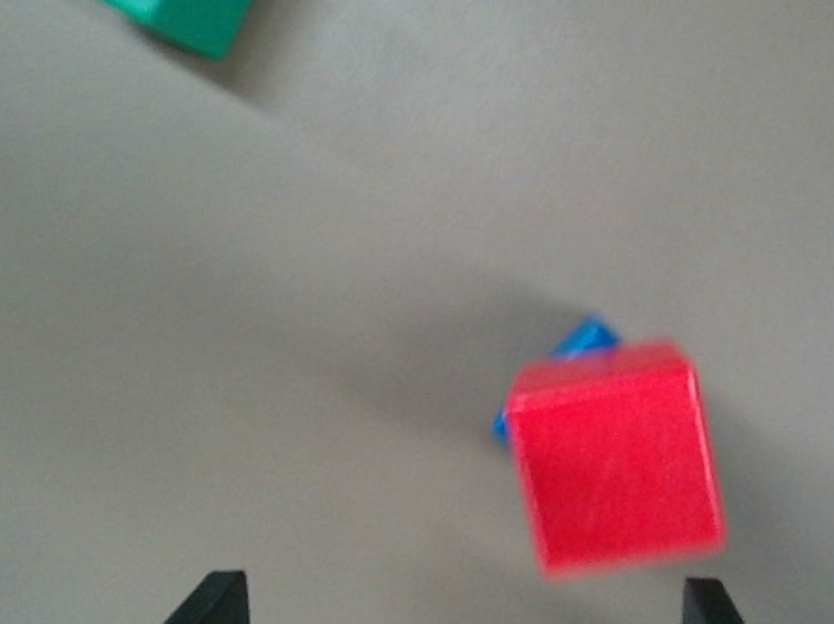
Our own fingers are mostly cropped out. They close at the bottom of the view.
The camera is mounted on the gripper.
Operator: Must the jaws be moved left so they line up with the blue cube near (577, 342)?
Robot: No
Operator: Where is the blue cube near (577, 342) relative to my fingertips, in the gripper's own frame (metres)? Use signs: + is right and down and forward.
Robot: [0.031, -0.043, 0.095]
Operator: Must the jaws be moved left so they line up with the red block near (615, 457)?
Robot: No
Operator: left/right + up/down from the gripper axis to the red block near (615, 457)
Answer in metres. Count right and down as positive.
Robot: [0.034, -0.025]
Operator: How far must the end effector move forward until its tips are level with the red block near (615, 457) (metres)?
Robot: 0.020
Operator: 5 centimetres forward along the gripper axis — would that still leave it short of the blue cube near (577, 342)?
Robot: Yes
